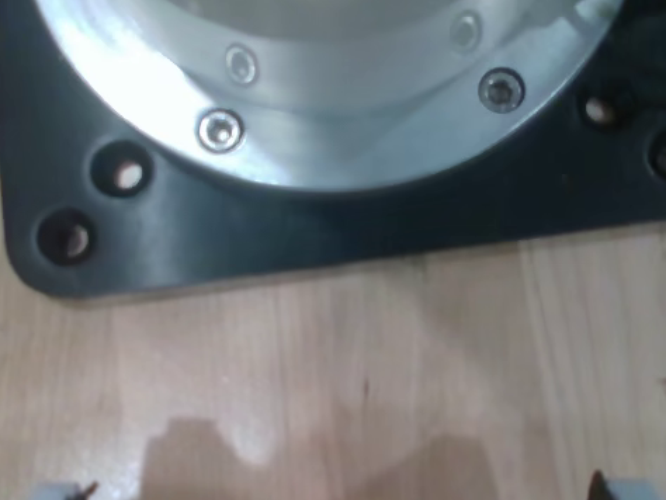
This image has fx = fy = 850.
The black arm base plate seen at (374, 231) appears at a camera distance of 0.17 m.
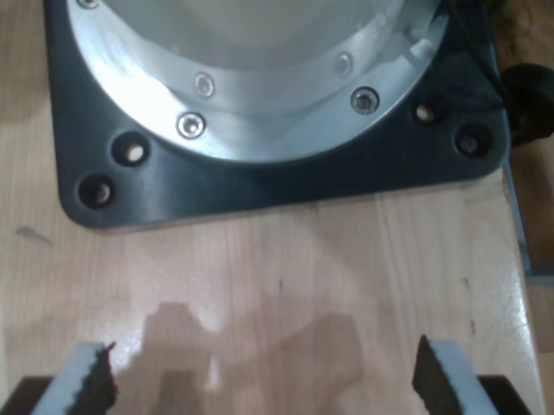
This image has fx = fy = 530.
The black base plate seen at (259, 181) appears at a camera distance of 0.17 m.
